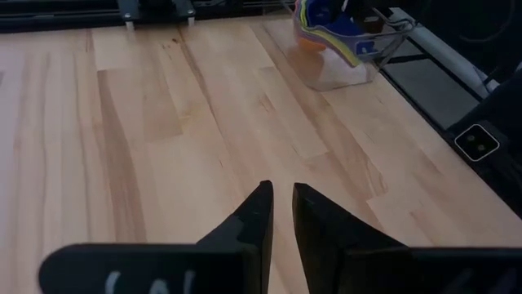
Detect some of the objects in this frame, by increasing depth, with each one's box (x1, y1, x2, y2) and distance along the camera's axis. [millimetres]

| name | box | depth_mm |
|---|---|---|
| clear plastic container | [263, 2, 414, 91] | 478 |
| orange object | [297, 37, 326, 52] | 504 |

